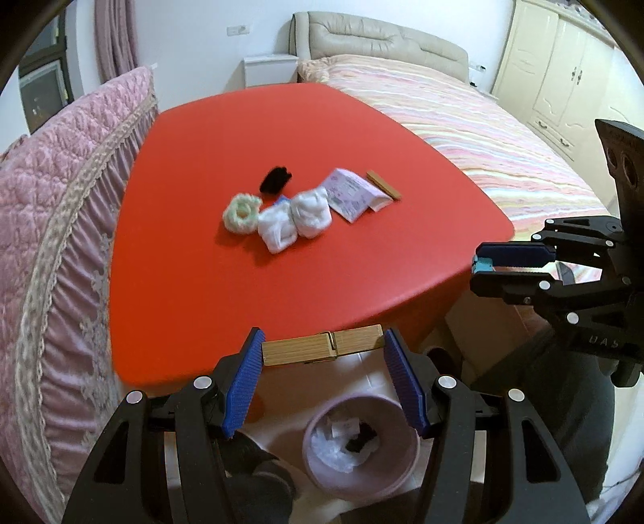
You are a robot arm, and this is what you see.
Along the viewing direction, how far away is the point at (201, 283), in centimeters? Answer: 20.0 cm
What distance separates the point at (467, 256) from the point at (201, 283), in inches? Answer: 10.8 in
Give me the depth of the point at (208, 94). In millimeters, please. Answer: 1410 mm
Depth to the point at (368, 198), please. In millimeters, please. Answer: 252 mm
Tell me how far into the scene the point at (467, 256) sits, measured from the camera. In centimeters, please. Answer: 24.5 cm
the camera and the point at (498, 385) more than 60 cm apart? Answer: no
